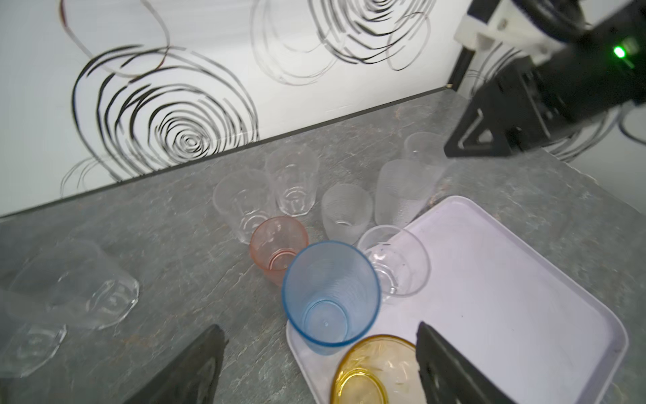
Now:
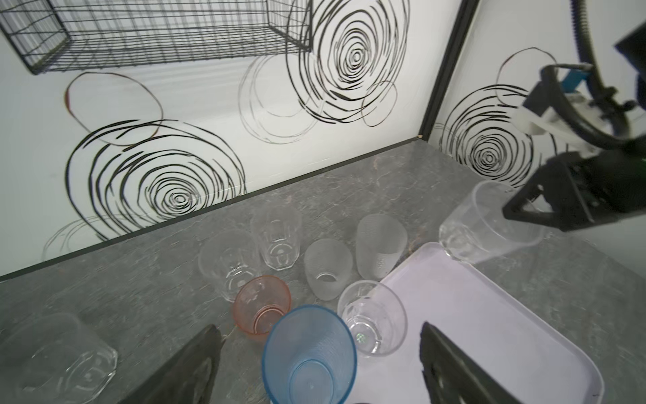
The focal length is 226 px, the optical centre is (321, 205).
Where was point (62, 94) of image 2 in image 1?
[57, 5]
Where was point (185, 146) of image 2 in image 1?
[194, 81]
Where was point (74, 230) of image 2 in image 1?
[88, 168]
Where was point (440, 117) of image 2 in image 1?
[475, 62]
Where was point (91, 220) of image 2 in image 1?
[103, 158]
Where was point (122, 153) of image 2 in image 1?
[128, 85]
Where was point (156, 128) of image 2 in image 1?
[163, 58]
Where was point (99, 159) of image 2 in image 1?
[104, 90]
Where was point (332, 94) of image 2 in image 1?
[356, 26]
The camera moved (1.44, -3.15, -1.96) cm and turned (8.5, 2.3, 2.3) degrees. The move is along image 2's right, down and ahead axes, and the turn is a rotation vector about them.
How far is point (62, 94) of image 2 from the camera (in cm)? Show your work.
Match in image 1: (57, 5)
Lens distortion: small, but non-square pixels can throw off triangulation
Estimated depth ≈ 34.4 cm
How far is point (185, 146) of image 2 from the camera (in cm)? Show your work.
Match in image 1: (194, 81)
Lens distortion: small, but non-square pixels can throw off triangulation
Estimated depth ≈ 46.8 cm
